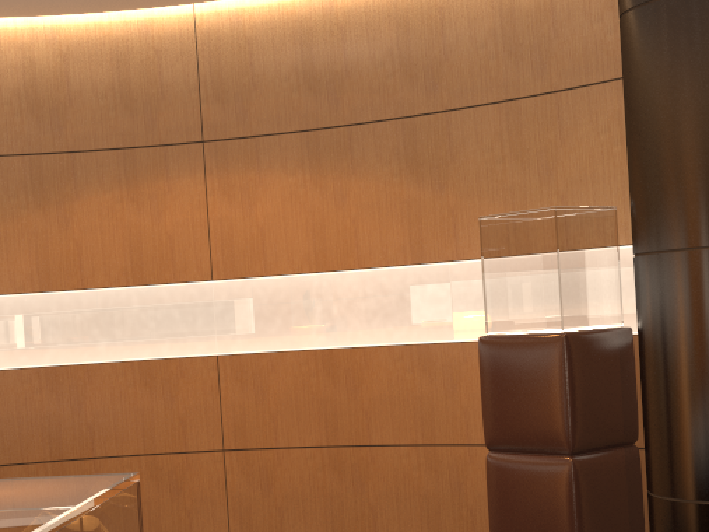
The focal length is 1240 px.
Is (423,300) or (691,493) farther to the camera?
(423,300)

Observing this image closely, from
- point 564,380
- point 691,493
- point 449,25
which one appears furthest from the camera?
point 449,25

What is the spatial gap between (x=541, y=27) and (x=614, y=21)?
14.7 inches

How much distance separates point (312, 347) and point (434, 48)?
64.7 inches

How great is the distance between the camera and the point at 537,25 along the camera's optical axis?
6.04 meters

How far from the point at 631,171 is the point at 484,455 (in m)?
2.17

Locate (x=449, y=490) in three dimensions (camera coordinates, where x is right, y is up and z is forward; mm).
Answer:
(479, -1135, 6286)

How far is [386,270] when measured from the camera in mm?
6436

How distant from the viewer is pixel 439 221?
631 cm

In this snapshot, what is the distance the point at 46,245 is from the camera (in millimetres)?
6598

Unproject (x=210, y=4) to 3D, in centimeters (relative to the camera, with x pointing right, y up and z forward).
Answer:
(-77, 139, 668)

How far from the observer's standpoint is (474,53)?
6.23m

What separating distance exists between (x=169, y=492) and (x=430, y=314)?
1711 mm

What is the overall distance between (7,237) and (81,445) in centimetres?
120

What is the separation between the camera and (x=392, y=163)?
6.43 m

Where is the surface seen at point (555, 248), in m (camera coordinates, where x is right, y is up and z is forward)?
(0.79, 0.07, 5.04)

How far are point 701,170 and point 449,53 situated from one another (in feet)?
7.57

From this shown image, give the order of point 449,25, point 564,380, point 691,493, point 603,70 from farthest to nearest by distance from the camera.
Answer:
point 449,25
point 603,70
point 564,380
point 691,493

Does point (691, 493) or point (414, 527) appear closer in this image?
point (691, 493)

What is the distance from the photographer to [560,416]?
4990mm

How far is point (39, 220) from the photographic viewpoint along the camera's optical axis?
6.60 m

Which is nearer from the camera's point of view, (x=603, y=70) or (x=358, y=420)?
(x=603, y=70)

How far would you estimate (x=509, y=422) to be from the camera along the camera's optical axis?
17.0 ft
